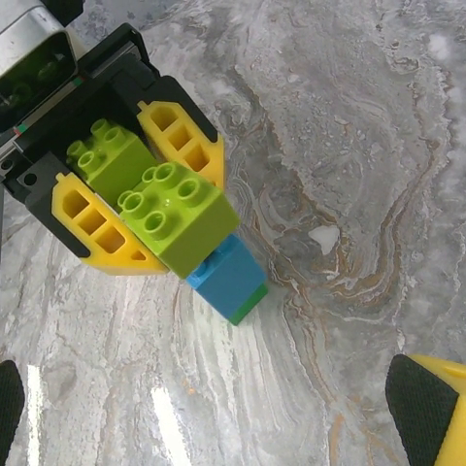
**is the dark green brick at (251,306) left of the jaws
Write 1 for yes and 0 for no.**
0

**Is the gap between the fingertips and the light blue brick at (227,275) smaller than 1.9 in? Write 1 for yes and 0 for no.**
0

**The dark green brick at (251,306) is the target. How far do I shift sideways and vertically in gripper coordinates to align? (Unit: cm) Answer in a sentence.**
The sideways and vertical offset from the gripper's axis to the dark green brick at (251,306) is 3.2 cm right and 6.9 cm down.

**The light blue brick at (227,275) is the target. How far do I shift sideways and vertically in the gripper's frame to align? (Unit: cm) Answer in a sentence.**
In gripper coordinates, pointing the fingers straight at the light blue brick at (227,275) calls for a shift of 1.3 cm right and 2.8 cm down.

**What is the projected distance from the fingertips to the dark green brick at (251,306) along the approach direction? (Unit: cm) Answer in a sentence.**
The axial distance from the jaws to the dark green brick at (251,306) is 12.4 cm.

